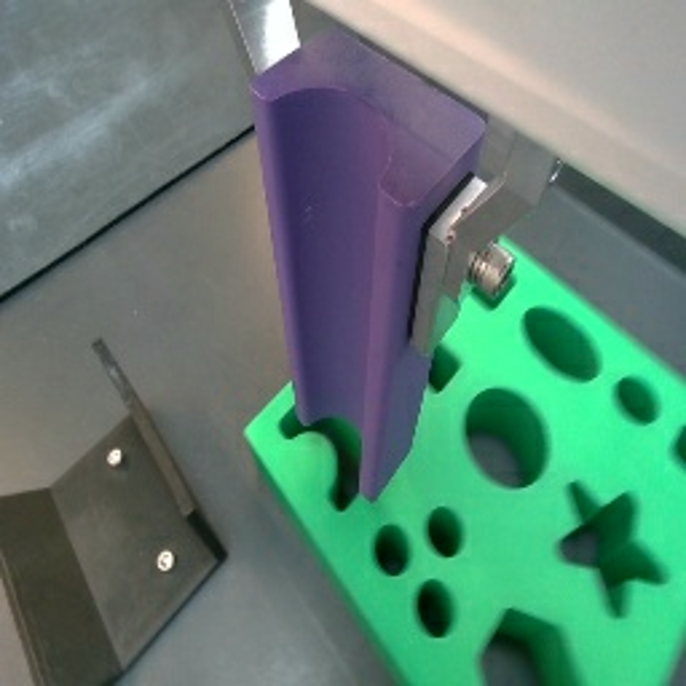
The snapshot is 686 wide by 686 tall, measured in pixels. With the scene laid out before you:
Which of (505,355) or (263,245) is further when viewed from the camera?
(263,245)

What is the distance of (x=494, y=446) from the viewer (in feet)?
1.020

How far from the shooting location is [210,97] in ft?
1.524

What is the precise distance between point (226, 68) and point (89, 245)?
0.209 m

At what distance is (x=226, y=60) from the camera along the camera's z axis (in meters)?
0.470

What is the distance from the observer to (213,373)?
1.141ft

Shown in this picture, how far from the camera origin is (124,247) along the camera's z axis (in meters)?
0.414

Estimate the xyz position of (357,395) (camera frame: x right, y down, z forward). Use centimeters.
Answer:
(1.1, 2.0, 21.1)

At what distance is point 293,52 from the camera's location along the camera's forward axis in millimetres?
127

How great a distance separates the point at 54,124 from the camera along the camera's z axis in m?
0.392

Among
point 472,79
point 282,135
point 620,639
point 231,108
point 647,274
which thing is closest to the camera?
point 472,79

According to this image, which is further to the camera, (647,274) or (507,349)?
(647,274)

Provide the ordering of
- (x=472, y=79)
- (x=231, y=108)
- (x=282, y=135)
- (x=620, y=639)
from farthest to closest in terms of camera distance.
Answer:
1. (x=231, y=108)
2. (x=620, y=639)
3. (x=282, y=135)
4. (x=472, y=79)

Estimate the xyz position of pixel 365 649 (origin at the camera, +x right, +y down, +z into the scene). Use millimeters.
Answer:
(19, 142, 257)

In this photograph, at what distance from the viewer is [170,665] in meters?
0.256

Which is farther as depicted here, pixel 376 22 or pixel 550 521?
pixel 550 521

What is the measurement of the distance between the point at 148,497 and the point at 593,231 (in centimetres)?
43.2

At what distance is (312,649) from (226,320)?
0.212 meters

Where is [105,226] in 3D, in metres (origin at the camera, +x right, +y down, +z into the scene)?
(-0.234, -0.089, 0.424)

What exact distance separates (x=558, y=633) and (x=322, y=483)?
140mm

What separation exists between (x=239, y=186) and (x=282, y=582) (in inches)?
12.17

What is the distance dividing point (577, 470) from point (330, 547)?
0.502 feet

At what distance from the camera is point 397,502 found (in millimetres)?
247
